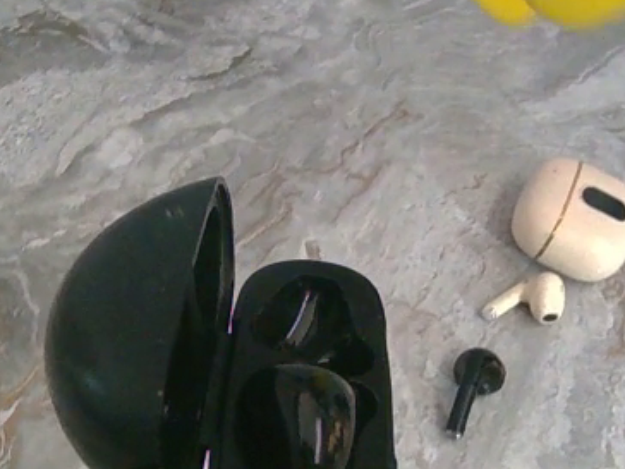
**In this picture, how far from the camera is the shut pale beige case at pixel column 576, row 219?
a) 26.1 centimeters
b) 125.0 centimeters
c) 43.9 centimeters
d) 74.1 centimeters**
a)

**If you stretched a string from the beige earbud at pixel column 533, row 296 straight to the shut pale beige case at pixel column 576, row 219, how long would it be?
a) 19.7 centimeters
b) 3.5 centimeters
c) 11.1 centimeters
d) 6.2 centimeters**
b)

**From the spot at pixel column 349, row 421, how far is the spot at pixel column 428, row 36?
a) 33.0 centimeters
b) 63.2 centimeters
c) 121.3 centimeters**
a)

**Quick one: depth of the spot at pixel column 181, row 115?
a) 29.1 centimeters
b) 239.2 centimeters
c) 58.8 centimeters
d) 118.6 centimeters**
a)

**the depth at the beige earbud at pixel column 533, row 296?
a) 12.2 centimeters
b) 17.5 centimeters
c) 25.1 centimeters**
c)

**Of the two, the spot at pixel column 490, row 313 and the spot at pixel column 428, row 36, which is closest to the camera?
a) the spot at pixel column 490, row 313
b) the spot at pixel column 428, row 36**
a)

